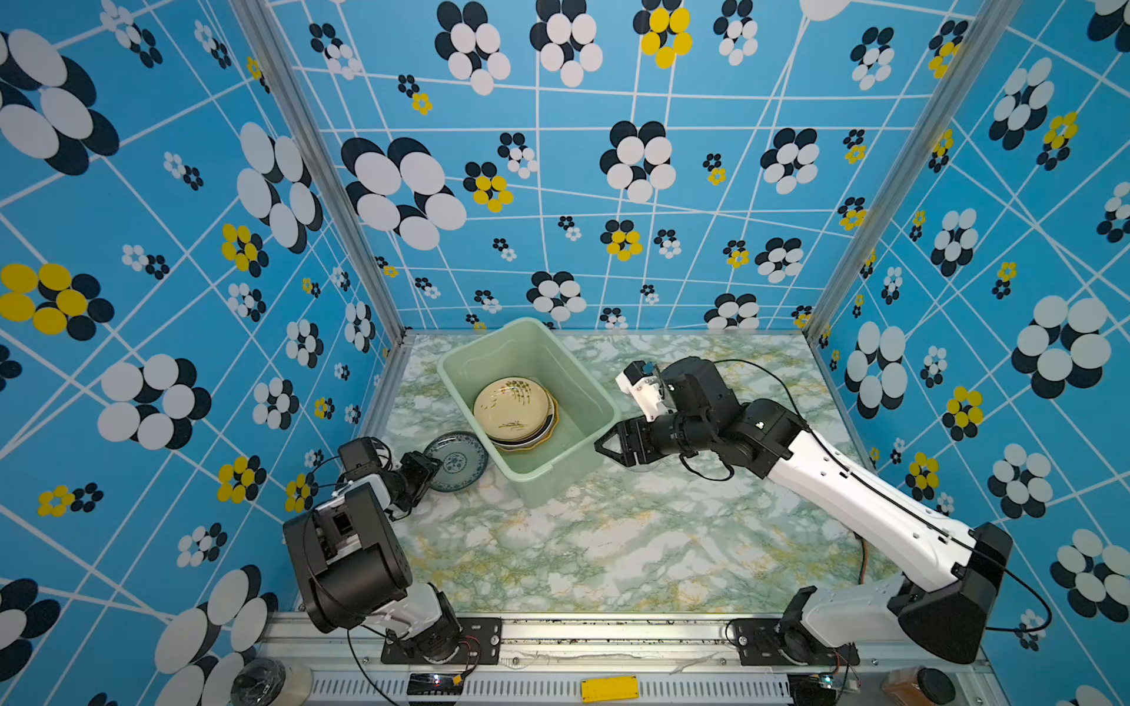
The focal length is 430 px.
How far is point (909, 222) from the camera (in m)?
0.907
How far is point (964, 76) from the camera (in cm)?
74.8
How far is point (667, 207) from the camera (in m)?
0.988
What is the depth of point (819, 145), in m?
0.878
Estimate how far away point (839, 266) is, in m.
1.086
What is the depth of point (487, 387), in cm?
103.4
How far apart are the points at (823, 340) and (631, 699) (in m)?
1.006
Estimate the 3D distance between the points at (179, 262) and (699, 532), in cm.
96.6
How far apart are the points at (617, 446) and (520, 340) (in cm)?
33.2
